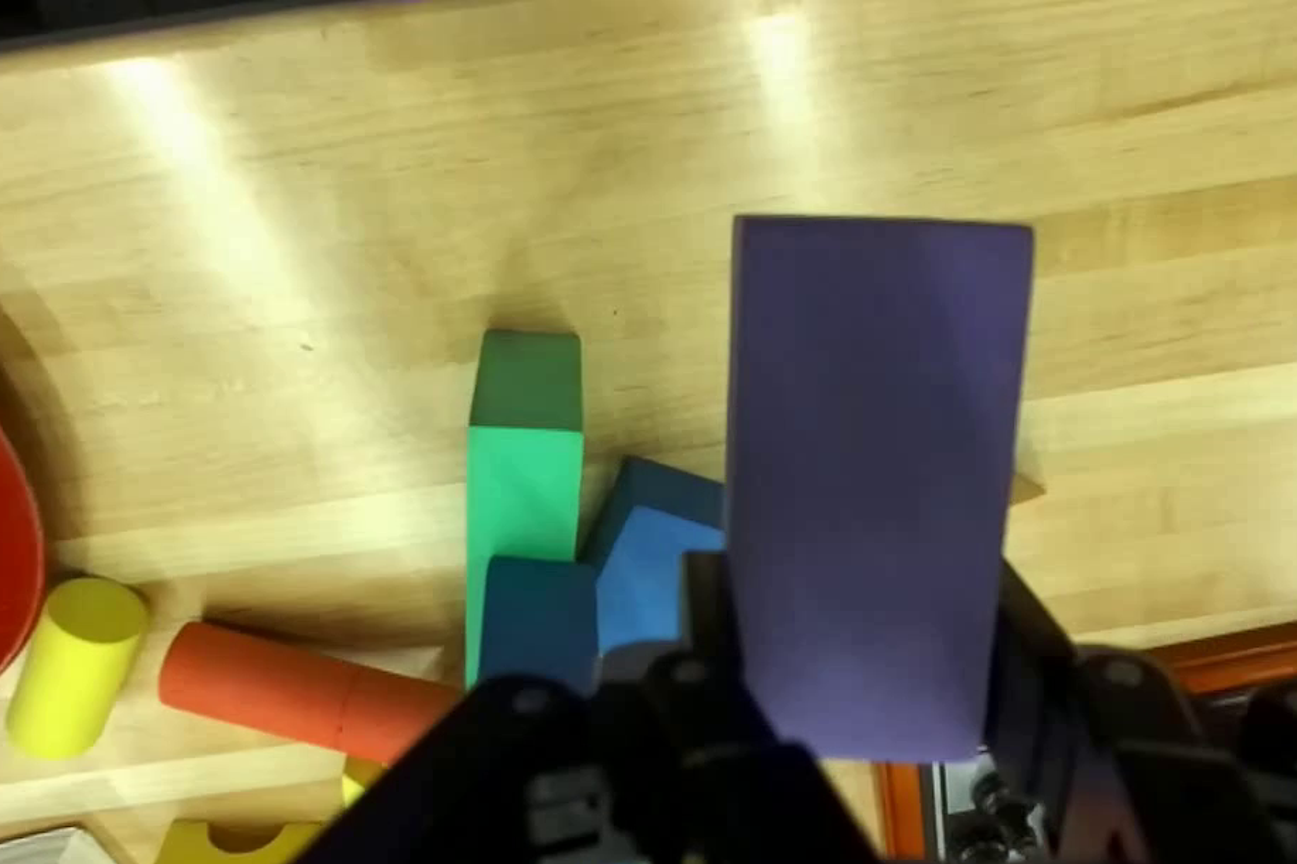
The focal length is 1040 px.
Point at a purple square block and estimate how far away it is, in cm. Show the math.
Position in the image: (877, 426)
Opposite edges: (868, 760), (884, 221)
Size in the image = sqrt((884 - 868)^2 + (760 - 221)^2) = 539 px
Physical size ≈ 7.4 cm
Distance = focal length * physical size / size in the image = 1040 * 7.4 / 539 = 14.3 cm
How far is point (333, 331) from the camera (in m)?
0.383
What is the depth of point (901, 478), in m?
0.137
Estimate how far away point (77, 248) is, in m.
0.359
